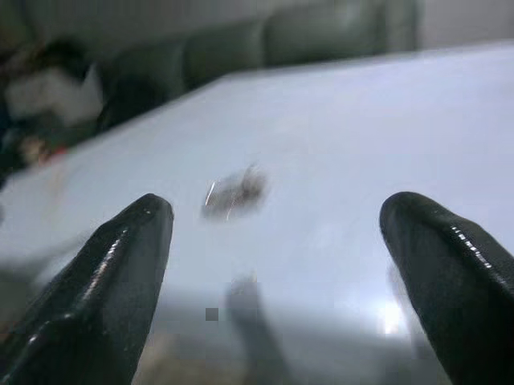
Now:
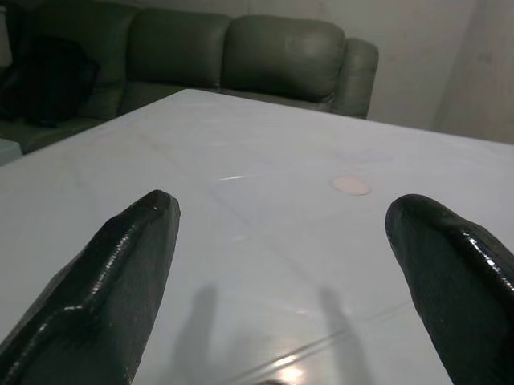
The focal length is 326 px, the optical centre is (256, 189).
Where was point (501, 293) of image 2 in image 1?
on the gripper
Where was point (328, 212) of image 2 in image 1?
[305, 119]
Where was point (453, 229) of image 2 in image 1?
on the gripper
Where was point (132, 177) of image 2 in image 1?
[165, 128]
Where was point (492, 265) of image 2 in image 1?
on the gripper
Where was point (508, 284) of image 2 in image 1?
on the gripper
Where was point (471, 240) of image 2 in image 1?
on the gripper
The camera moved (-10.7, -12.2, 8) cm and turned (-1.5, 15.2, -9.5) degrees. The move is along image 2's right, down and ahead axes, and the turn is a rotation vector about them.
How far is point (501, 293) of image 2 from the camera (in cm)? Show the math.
Match in image 1: it moves with the camera, so can't triangulate
Depth by eye ≈ 5.9 cm
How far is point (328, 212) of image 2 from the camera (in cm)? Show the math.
Match in image 1: (305, 119)
Lens distortion: small
Corrected for the turn = (305, 119) rotated by (1.5, -15.2, 9.5) degrees = (230, 113)
Shift in y = 113 - 212 = -99 px
Pixels from centre = 113 - 189 = -76 px
Depth = (focal length · move down - pixels from centre · move ahead) / shift = (326 · (-12.2) - (-76) · 8) / (-99) = (-3977.2 - (-608)) / (-99) = -3369.2 / (-99) = 34.0 cm
